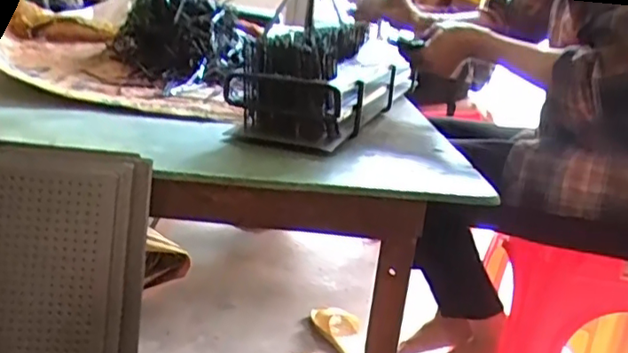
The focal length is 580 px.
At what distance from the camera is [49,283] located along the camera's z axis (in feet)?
1.783

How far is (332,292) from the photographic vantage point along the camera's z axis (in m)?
1.642

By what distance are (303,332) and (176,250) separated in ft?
1.285

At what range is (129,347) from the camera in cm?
58.2

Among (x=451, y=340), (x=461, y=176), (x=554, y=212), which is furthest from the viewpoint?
(x=451, y=340)

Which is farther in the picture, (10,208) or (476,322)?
(476,322)

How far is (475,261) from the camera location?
3.598ft

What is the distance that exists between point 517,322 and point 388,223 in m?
0.511

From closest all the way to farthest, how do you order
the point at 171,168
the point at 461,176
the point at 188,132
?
the point at 171,168
the point at 461,176
the point at 188,132

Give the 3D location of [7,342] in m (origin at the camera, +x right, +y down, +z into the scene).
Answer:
(-0.287, 0.156, 0.544)

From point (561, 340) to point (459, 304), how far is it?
0.225 m

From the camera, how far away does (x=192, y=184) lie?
0.609 meters

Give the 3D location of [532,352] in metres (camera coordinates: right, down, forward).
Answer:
(0.368, 0.296, 0.977)

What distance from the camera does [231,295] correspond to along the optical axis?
1518 mm

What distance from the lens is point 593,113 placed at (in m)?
0.776

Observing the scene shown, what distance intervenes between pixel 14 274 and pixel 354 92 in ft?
1.479

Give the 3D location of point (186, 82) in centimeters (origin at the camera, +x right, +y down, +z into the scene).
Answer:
(-23.1, -17.1, 105.1)

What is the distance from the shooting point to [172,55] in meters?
1.116

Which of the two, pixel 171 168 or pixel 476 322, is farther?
pixel 476 322

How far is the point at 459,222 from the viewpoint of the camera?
1032mm

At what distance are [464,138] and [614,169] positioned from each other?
0.278 metres

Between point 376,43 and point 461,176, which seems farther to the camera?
point 376,43

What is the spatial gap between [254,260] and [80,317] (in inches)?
46.50
